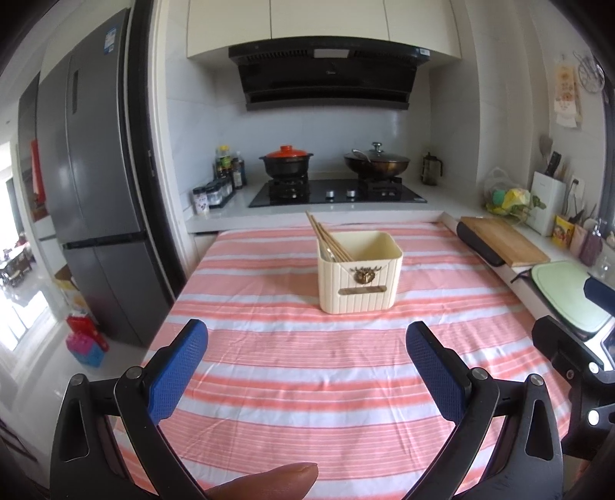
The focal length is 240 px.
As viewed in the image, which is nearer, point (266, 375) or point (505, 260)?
point (266, 375)

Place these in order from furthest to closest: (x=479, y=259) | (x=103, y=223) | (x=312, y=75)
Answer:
(x=312, y=75) > (x=103, y=223) > (x=479, y=259)

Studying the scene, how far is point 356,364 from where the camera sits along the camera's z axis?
364mm

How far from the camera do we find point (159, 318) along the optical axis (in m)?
1.04

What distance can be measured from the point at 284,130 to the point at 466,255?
110.1 centimetres

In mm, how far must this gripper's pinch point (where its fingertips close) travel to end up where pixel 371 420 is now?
262

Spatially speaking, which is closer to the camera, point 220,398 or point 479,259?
point 220,398

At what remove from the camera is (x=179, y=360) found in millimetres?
80

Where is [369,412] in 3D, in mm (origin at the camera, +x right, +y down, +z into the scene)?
(94, 229, 281)

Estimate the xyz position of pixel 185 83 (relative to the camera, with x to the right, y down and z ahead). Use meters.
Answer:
(-0.512, -0.729, 0.717)

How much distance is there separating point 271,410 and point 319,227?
371 millimetres

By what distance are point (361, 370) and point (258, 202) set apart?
2.573 ft

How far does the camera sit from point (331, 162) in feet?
4.25

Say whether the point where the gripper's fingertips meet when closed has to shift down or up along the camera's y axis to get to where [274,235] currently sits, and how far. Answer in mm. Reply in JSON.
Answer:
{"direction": "up", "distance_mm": 99}

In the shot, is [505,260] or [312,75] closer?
[505,260]

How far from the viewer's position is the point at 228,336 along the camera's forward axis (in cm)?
42.9

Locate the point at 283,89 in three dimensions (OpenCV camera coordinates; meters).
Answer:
(-0.110, -0.825, 0.976)

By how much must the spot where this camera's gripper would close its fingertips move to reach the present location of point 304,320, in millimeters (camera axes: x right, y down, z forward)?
(-2, 96, 333)

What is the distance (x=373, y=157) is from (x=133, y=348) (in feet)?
5.97

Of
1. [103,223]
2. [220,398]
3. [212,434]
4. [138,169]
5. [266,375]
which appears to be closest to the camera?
[212,434]

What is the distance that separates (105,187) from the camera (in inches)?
27.79

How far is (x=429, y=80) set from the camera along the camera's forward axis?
1.00 meters

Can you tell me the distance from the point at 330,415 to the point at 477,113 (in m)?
1.19

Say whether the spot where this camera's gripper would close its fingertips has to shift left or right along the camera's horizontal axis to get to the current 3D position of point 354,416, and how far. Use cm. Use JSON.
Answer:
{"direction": "right", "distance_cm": 7.2}

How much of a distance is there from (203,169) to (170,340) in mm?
868

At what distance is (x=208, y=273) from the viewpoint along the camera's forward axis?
2.040 feet

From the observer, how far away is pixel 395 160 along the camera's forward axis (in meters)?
0.92
